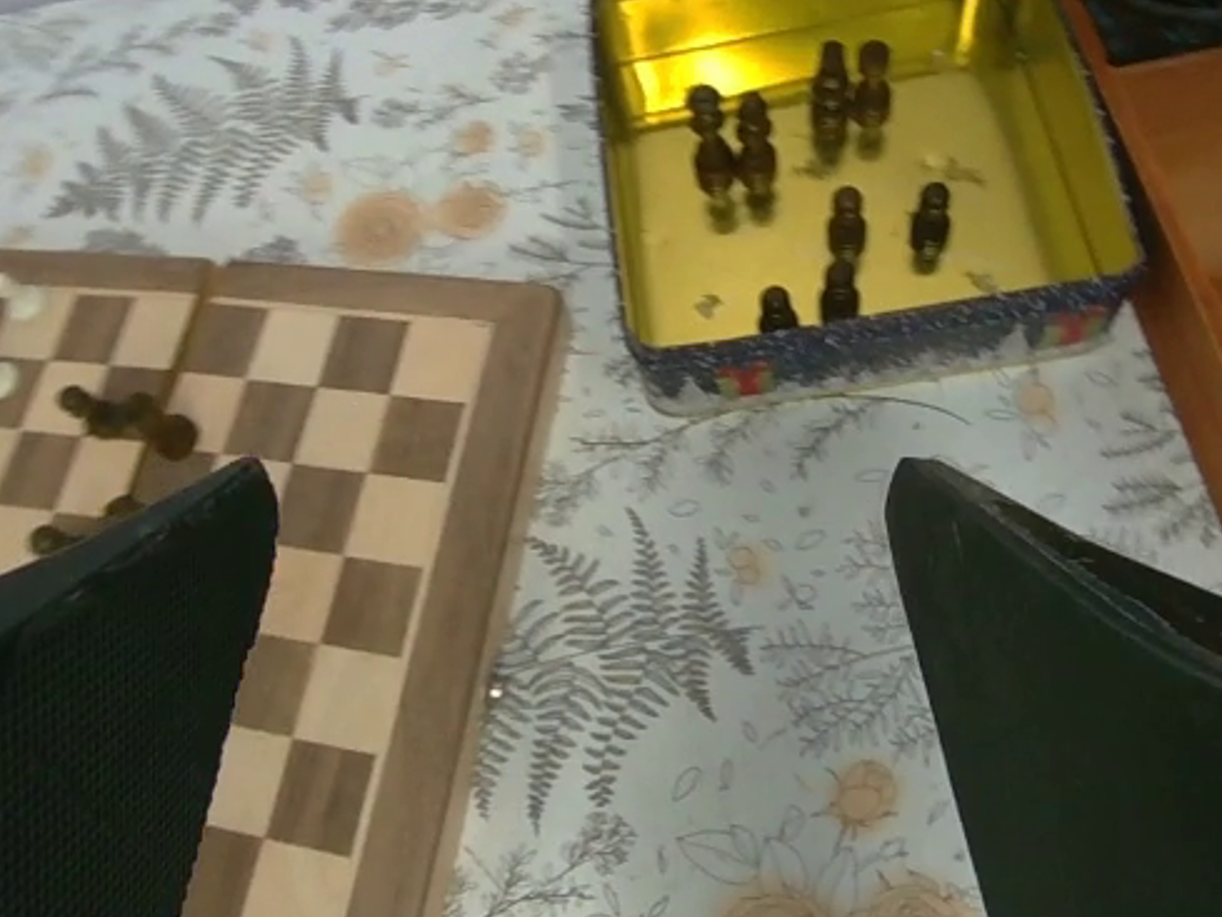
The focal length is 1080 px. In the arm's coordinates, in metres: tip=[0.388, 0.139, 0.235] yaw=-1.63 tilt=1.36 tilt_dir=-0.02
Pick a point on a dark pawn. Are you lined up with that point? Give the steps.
Dark pawn: pixel (848, 223)
Spot straight below the gripper: (732, 735)
Error right in the picture ≈ 0.057 m
Error up in the picture ≈ 0.181 m
Picture right, in the arm's axes = (cos(yaw), sin(yaw)) = (cos(-1.63), sin(-1.63)) = (-0.059, -0.998)
Picture up, in the arm's axes = (-sin(yaw), cos(yaw)) = (0.998, -0.059)
Move = error right * picture right + error up * picture up = 0.057 * (-0.059, -0.998) + 0.181 * (0.998, -0.059) = (0.177, -0.068) m
Goal = tip + move = (0.388, 0.139) + (0.177, -0.068) = (0.565, 0.071) m
Length of the move = sqrt(0.177^2 + (-0.068)^2) = 0.190 m
Lined up (within 0.02 m)? 0.190 >= 0.02, so no
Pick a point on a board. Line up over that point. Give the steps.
Board: pixel (371, 378)
Spot straight below the gripper: (732, 735)
Error right in the picture ≈ -0.124 m
Error up in the picture ≈ 0.127 m
Picture right, in the arm's axes = (cos(yaw), sin(yaw)) = (cos(-1.63), sin(-1.63)) = (-0.059, -0.998)
Picture up, in the arm's axes = (-sin(yaw), cos(yaw)) = (0.998, -0.059)
Move = error right * picture right + error up * picture up = -0.124 * (-0.059, -0.998) + 0.127 * (0.998, -0.059) = (0.134, 0.116) m
Goal = tip + move = (0.388, 0.139) + (0.134, 0.116) = (0.522, 0.255) m
Length of the move = sqrt(0.134^2 + 0.116^2) = 0.177 m
Lined up already (within 0.02 m)? 0.177 >= 0.02, so no
